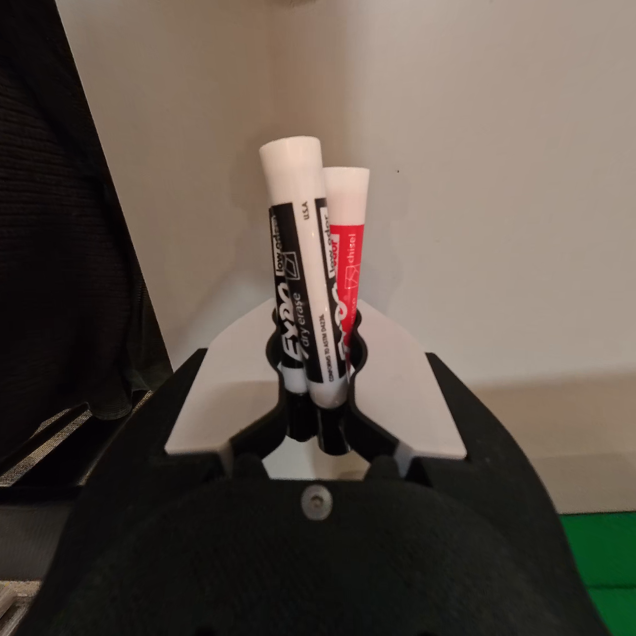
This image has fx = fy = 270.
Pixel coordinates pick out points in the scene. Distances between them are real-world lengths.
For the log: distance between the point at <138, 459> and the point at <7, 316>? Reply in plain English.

188 mm

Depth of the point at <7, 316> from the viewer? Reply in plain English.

Approximately 166 mm.

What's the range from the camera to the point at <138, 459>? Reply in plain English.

Depth: 61 mm.

